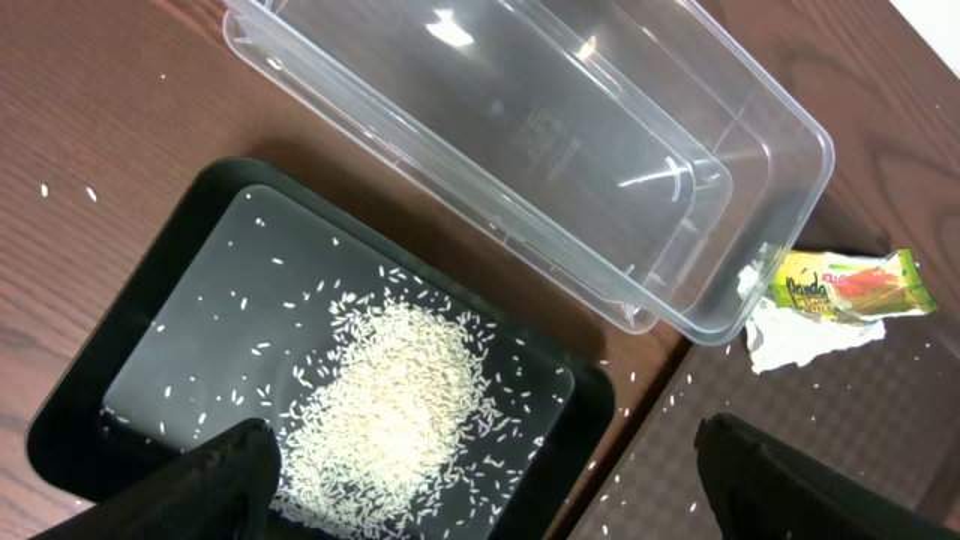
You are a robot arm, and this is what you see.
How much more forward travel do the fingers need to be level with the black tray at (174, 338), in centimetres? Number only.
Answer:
15.6
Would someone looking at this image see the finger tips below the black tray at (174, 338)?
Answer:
yes
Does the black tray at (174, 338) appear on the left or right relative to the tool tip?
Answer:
left
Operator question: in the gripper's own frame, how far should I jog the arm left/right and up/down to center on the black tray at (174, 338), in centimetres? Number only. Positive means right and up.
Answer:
-17.3, -8.2
